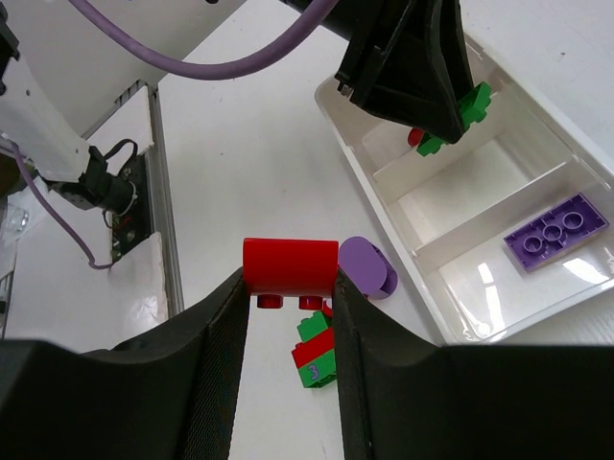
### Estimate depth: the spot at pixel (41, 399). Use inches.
Roughly 1.4 in.

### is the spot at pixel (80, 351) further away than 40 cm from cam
yes

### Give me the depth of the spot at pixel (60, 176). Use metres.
It's about 0.538 m away.

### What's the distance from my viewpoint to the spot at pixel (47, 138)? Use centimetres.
That's 47.4 cm.

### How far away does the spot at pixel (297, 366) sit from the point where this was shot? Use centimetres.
36.8 cm from the camera.

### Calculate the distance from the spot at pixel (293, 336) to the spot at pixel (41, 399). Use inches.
15.5 in or so.

